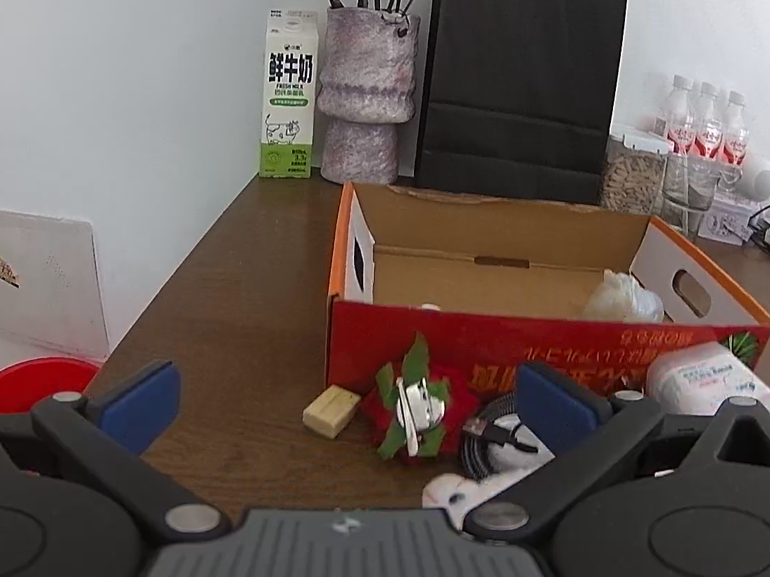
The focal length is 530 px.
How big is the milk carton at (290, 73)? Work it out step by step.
Physical size ≈ 23.5 cm
Edge pixels: (284, 176), (294, 11)
Size in pixels = √((294 - 284)² + (176 - 11)²) = 165 px
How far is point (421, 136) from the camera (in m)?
0.702
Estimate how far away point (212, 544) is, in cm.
5.3
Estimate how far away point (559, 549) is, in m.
0.051
